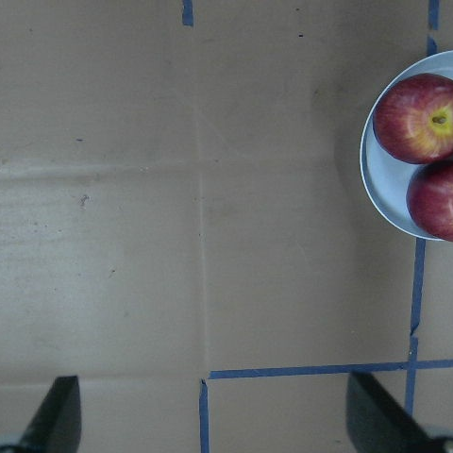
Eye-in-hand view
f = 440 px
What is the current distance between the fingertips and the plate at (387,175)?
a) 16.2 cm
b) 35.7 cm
b
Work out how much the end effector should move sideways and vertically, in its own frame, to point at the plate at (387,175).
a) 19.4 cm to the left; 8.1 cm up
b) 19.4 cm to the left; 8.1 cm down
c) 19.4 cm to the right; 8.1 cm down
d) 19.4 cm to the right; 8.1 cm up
d
